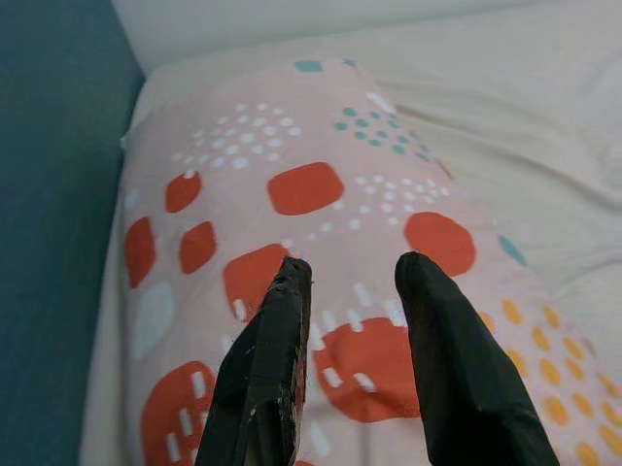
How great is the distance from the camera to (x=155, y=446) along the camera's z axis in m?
0.207

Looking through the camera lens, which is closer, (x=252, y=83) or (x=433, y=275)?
(x=433, y=275)

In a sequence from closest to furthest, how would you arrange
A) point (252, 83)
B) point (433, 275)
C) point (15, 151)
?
point (433, 275), point (15, 151), point (252, 83)

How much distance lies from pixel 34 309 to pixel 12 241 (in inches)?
1.79

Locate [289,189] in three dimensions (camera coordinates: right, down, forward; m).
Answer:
(-0.020, -0.028, 0.247)

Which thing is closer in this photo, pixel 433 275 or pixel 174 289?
pixel 433 275

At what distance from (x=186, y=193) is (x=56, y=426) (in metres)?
0.173

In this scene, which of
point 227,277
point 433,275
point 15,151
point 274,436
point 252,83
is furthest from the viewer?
point 252,83

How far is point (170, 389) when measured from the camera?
215 millimetres

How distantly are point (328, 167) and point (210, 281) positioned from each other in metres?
0.101

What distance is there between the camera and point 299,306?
0.081m

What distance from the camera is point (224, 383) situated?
2.62 inches

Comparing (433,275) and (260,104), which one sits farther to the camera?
(260,104)

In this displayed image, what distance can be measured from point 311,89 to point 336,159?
0.251ft

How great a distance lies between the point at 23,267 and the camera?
248mm

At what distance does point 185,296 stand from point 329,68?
215mm

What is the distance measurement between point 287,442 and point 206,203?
21.0cm

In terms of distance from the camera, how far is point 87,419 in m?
0.278

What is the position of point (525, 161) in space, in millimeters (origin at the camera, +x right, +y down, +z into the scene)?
(191, -69, 370)

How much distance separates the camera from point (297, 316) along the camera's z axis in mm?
78

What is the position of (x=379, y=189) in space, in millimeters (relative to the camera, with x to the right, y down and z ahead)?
(36, -28, 242)

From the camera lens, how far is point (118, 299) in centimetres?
33.4

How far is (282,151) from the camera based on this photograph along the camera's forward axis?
0.863 ft
